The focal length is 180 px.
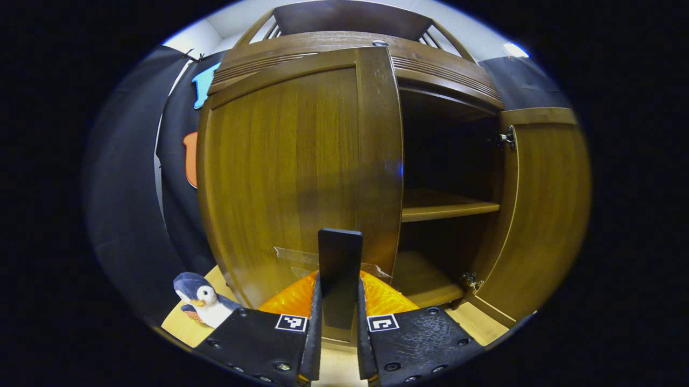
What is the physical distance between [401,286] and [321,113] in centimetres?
46.9

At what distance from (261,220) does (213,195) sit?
0.09m

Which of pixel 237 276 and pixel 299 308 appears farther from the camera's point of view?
pixel 237 276

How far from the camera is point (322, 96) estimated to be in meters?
0.13

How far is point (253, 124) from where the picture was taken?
15.0cm

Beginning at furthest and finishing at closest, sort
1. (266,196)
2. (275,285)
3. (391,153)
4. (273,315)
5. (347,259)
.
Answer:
(275,285) → (266,196) → (391,153) → (347,259) → (273,315)

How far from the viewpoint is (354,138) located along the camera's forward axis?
0.14 metres

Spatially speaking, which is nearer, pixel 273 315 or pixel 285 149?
pixel 273 315

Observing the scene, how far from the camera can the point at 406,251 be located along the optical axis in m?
0.56

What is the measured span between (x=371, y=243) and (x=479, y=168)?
0.33 meters

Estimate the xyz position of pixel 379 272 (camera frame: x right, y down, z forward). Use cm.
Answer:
(3.5, 8.5, 14.8)

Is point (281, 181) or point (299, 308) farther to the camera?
point (281, 181)

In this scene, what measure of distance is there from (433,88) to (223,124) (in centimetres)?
30.2

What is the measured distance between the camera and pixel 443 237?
0.45 meters

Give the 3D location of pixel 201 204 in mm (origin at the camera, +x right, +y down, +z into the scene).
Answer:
(-200, 15, 183)

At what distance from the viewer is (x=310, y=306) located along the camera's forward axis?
8.2 cm

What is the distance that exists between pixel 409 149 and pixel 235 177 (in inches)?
19.04

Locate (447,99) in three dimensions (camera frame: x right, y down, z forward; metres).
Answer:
(0.165, -0.174, 0.196)

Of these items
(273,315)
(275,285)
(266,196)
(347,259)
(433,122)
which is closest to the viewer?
(273,315)

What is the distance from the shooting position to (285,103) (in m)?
0.14

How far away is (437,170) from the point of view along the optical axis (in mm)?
467

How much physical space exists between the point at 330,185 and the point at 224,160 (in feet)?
0.45

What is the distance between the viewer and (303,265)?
0.17 metres
